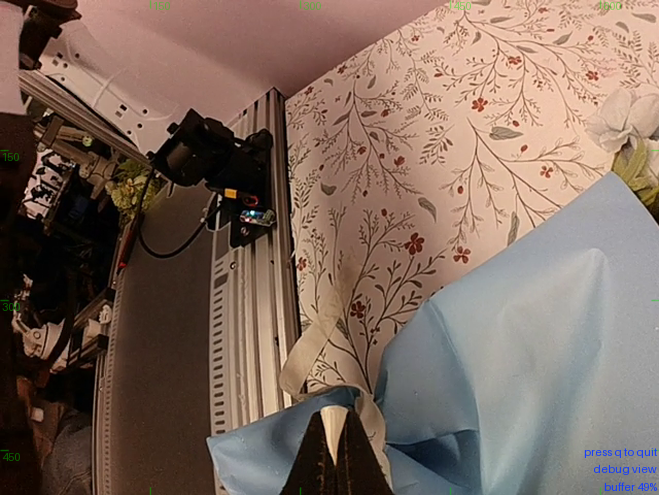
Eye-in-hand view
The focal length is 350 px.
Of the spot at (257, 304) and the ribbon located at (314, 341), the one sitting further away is the spot at (257, 304).
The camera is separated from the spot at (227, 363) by 38.0 cm.
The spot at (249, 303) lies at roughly 39.8 cm from the camera.
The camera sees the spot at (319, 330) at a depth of 32.5 cm.
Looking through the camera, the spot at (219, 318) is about 42.0 cm away.
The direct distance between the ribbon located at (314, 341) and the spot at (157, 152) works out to 27.4 cm.
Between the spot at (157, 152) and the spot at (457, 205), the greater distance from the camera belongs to the spot at (157, 152).
